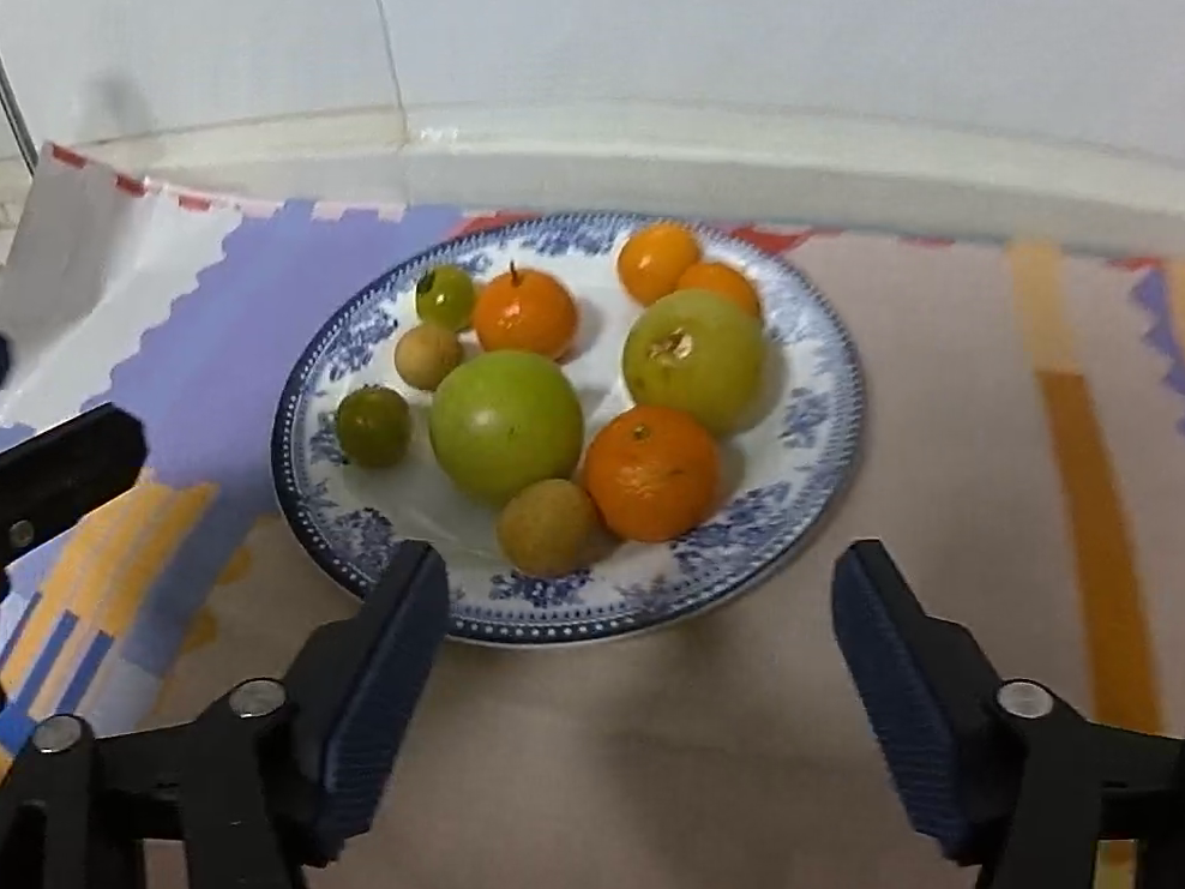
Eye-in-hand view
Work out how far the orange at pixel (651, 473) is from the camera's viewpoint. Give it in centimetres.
21.0cm
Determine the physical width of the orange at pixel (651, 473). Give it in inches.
1.6in
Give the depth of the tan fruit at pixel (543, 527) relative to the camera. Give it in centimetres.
20.5cm
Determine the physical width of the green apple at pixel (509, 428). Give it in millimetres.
49mm
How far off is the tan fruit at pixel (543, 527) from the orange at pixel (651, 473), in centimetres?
3.5cm
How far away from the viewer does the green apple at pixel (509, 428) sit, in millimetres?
216mm
